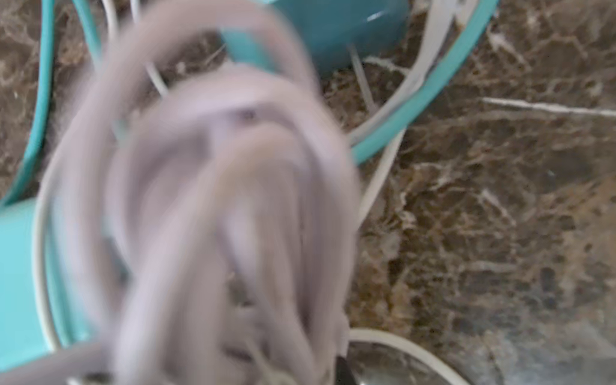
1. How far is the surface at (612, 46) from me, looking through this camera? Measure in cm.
Depth: 9.7 cm.
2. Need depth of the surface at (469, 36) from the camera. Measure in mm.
Around 101 mm.
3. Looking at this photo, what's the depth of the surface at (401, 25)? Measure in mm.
87 mm or so.
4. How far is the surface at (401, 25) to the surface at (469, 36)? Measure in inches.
~1.0 in
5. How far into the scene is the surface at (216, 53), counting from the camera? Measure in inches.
Close to 4.6 in.
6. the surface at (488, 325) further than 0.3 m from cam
no
